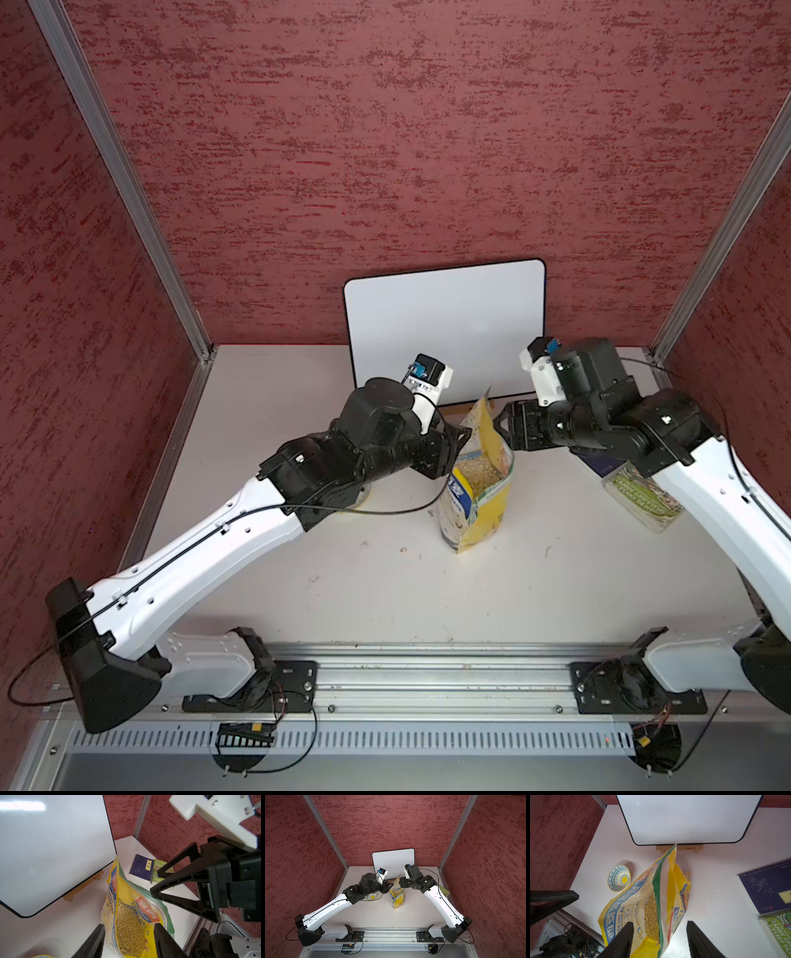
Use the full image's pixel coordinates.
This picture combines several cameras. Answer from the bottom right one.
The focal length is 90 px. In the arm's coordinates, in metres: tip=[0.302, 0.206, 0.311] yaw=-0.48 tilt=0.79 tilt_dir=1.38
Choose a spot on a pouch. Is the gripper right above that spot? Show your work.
Pouch: pixel (621, 915)
Spot straight below the gripper: (669, 919)
Error right in the picture ≈ -0.101 m
Error up in the picture ≈ 0.001 m
Picture right, in the arm's axes = (cos(yaw), sin(yaw)) = (cos(-0.48), sin(-0.48)) = (0.887, -0.462)
Picture up, in the arm's axes = (-sin(yaw), cos(yaw)) = (0.462, 0.887)
Move = error right × picture right + error up × picture up = -0.101 × (0.887, -0.462) + 0.001 × (0.462, 0.887) = (-0.089, 0.048) m
Goal = tip + move = (0.302, 0.206) + (-0.089, 0.048) = (0.213, 0.254) m
Distance to move = √((-0.089)² + 0.048²) = 0.101 m
Lined up (within 0.02 m)? 0.101 ≥ 0.02, so no
